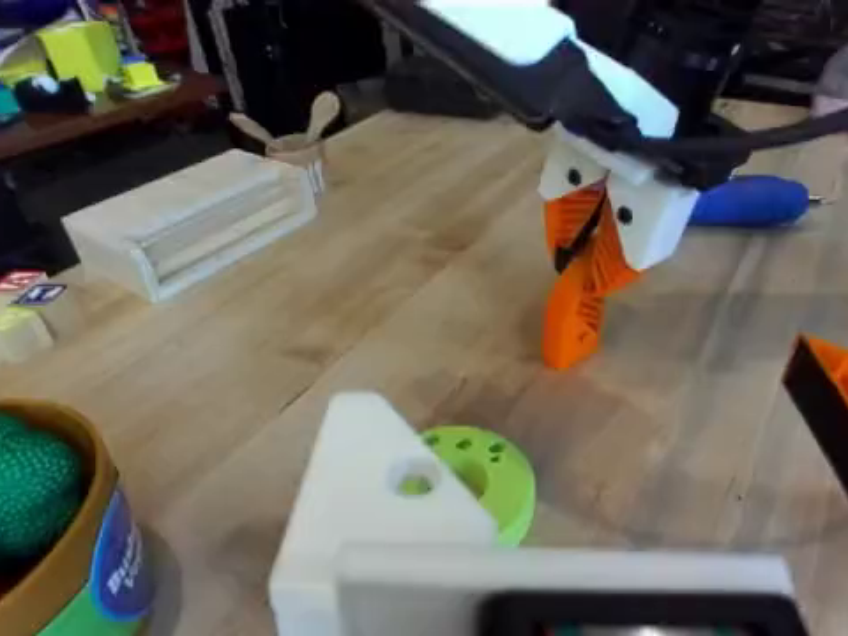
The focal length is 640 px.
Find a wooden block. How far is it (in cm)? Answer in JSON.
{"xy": [198, 223], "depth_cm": 58.5}
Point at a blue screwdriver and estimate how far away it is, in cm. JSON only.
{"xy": [746, 200], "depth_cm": 58.7}
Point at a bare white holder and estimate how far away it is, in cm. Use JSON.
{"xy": [375, 513], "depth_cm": 10.4}
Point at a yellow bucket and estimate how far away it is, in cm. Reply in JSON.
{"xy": [101, 548], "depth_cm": 25.7}
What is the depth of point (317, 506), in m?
0.106
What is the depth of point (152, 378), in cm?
47.3
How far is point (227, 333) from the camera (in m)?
0.514
